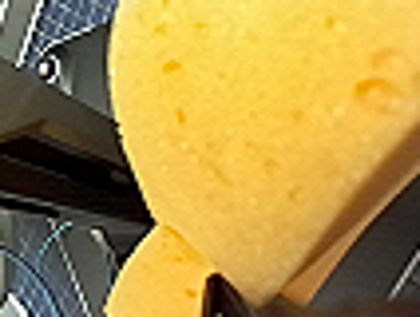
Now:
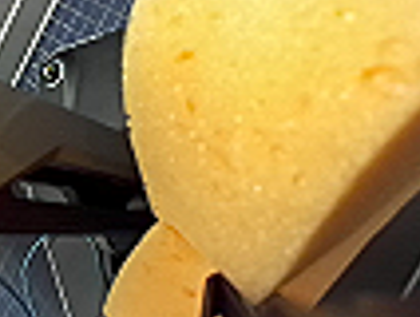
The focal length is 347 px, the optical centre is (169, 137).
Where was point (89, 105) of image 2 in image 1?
[85, 101]
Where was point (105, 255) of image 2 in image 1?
[111, 254]
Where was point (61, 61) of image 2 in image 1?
[56, 57]
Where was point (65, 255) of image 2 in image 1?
[75, 249]
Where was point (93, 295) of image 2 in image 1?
[103, 286]
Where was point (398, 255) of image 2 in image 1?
[387, 254]
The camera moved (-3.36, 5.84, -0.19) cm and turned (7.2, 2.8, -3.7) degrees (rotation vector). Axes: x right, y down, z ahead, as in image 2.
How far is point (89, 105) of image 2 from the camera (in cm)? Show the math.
Match in image 1: (85, 101)
Lens distortion: small
Without the rotation = (85, 101) rotated by (-7.2, -2.8, 3.7) degrees = (69, 139)
Disparity in y = 139 - 105 = 34 px
Pixels from centre = 139 - 137 = 2 px
Depth = (focal length × move down - pixels from centre × move ahead) / disparity = (347 × 5.84 - 2 × (-0.19)) / 34 = (2026.48 - (-0.38)) / 34 = 2026.86 / 34 = 59.6 cm
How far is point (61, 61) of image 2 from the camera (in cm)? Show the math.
Match in image 1: (56, 57)
Lens distortion: small
Without the rotation = (56, 57) rotated by (-7.2, -2.8, 3.7) degrees = (44, 93)
Disparity in y = 93 - 61 = 32 px
Pixels from centre = 93 - 137 = -44 px
Depth = (focal length × move down - pixels from centre × move ahead) / disparity = (347 × 5.84 - (-44) × (-0.19)) / 32 = (2026.48 - 8.36) / 32 = 2018.12 / 32 = 63.1 cm
